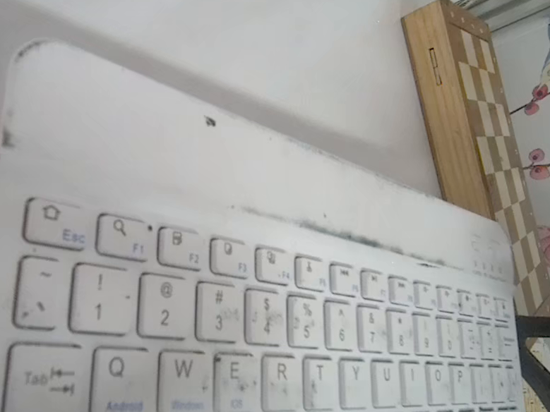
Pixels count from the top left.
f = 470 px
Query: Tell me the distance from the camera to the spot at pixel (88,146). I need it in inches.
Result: I'd estimate 4.4 inches.
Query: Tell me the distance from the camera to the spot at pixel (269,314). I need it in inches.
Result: I'd estimate 5.5 inches.
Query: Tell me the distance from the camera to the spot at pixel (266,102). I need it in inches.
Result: I'd estimate 8.5 inches.
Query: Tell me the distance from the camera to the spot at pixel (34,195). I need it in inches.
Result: I'd estimate 3.9 inches.
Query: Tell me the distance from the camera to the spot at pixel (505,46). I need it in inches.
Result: I'd estimate 24.5 inches.
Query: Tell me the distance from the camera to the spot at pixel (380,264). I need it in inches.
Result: I'd estimate 7.1 inches.
